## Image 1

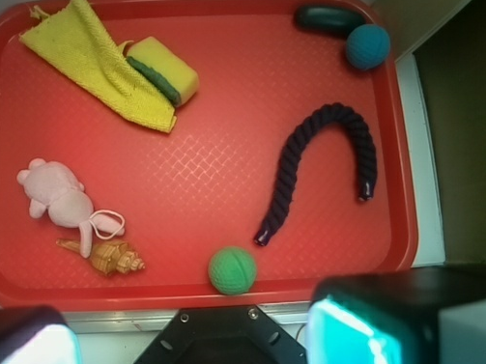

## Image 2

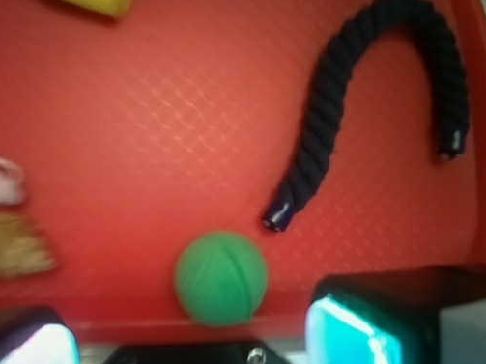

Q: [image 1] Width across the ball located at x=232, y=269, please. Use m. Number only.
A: 0.041
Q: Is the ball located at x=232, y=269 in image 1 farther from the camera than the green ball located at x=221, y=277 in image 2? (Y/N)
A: Y
